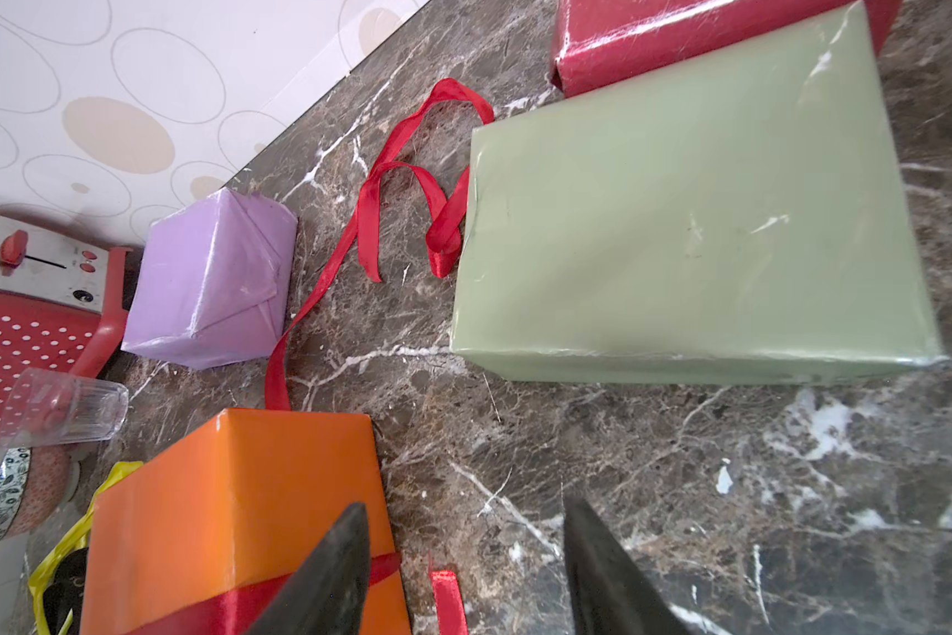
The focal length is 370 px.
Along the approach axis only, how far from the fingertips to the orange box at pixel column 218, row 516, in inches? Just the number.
1.9
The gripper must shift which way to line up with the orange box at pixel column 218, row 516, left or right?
left
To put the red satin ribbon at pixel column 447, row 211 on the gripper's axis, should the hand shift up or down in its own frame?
up
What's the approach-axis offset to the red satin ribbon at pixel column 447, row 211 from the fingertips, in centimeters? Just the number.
22.6
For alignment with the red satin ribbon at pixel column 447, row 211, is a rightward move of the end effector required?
No
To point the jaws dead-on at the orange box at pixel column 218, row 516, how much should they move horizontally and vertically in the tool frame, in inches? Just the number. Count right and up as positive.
[-4.5, -2.7]
